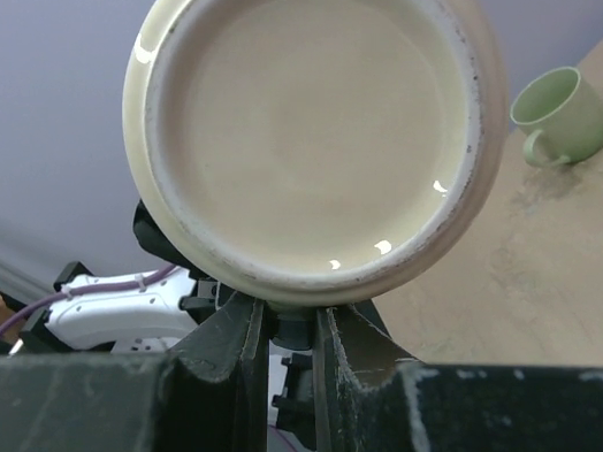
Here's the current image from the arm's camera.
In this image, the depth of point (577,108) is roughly 51.3 cm.
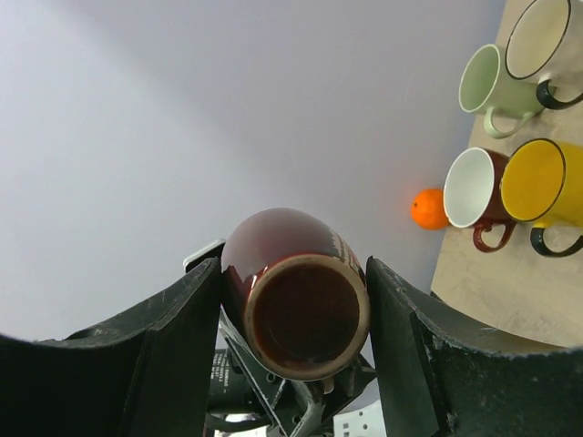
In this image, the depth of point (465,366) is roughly 5.5 cm.
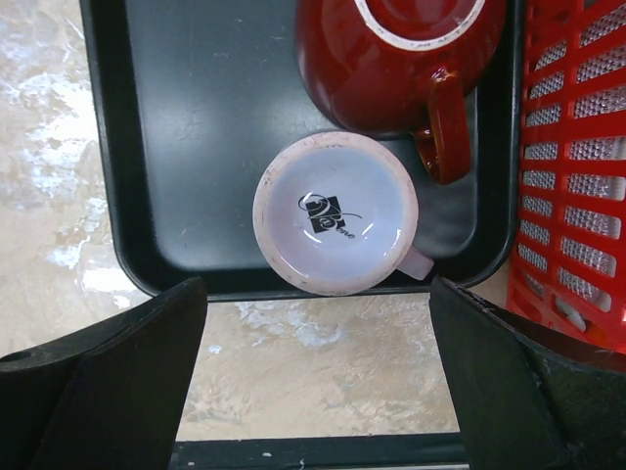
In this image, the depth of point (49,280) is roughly 25.7 cm.
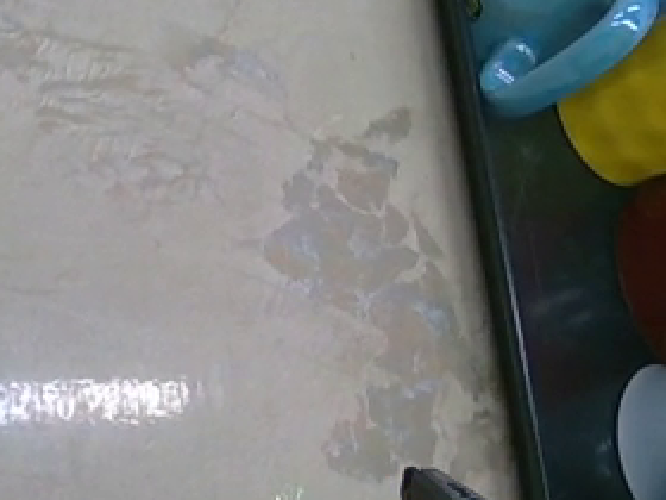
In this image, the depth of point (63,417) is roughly 29.9 cm.
